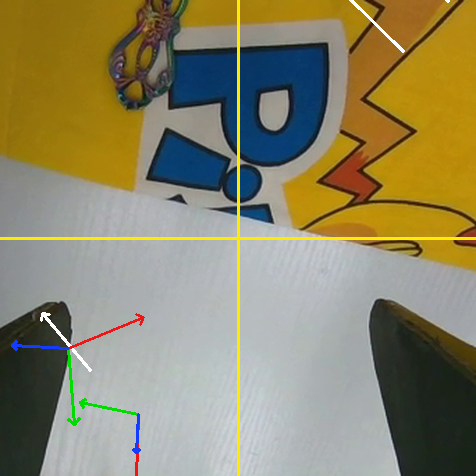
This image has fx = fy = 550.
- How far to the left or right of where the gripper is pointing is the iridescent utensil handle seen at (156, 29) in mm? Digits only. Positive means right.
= -24
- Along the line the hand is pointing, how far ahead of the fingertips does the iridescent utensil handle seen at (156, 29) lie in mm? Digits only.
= 114
